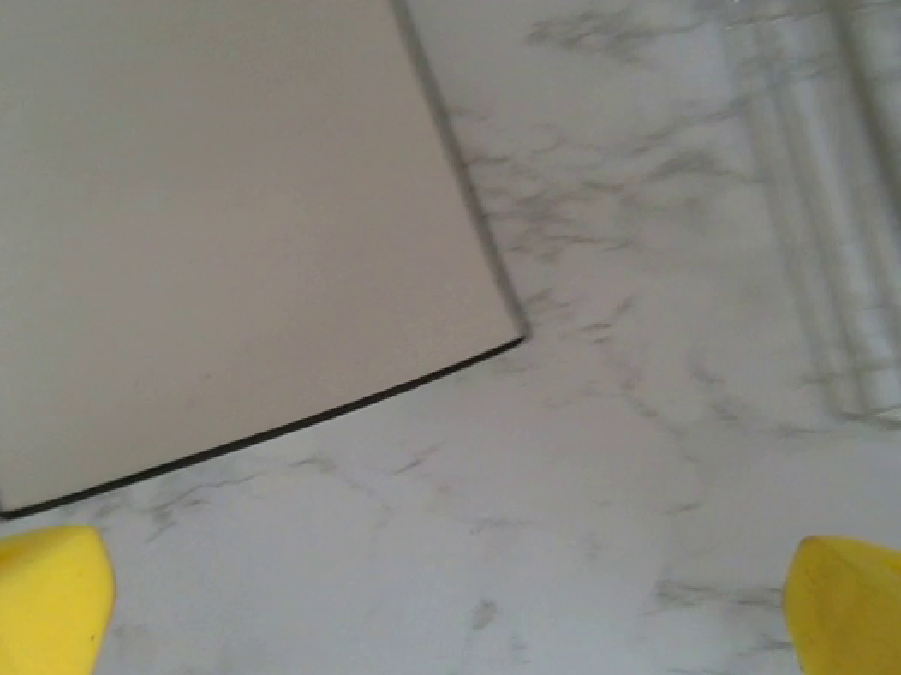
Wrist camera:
side offset from the fingertips to the dish rack at (859, 52): right: 14.5 cm
Image up/down needed from the gripper's centerline for the dish rack at (859, 52): up
forward gap from the jaw tips along the gripper's axis to the dish rack at (859, 52): 19.6 cm
